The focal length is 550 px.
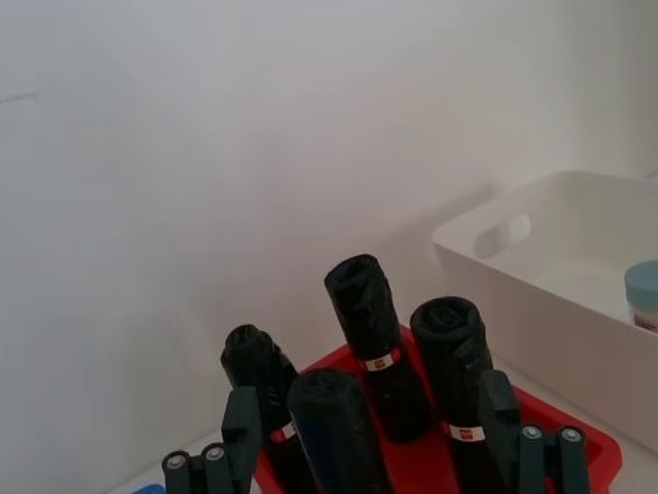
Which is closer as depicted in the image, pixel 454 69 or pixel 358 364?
pixel 358 364

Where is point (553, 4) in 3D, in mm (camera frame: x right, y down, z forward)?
(270, -290, 628)

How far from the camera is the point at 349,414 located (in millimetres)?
282

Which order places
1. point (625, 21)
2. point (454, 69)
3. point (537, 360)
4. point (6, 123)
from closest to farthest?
point (6, 123) < point (537, 360) < point (454, 69) < point (625, 21)

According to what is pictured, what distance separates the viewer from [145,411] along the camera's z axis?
52.2 centimetres

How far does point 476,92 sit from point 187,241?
359mm

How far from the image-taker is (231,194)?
51.1cm

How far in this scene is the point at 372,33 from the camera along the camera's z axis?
53.5 cm

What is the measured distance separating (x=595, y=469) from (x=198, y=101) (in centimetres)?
40.3

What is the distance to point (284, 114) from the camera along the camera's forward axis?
514mm

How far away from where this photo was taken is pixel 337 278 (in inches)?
15.99

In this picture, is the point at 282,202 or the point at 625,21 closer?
the point at 282,202

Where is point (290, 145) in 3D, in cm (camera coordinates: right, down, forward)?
(-3.7, -9.8, 52.5)

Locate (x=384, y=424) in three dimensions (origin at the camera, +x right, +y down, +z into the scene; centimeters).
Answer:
(4.6, 14.5, 45.4)

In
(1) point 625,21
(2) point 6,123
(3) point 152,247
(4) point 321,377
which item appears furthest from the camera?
(1) point 625,21

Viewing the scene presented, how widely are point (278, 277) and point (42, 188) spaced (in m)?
0.226

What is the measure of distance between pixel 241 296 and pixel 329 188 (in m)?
0.139

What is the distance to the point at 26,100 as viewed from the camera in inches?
16.52

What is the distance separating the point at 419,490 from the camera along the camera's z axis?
0.419 m

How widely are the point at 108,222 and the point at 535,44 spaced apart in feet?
1.685

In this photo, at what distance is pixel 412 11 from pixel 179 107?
260 millimetres

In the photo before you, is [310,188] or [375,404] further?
[310,188]

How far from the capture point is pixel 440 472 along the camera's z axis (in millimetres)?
427
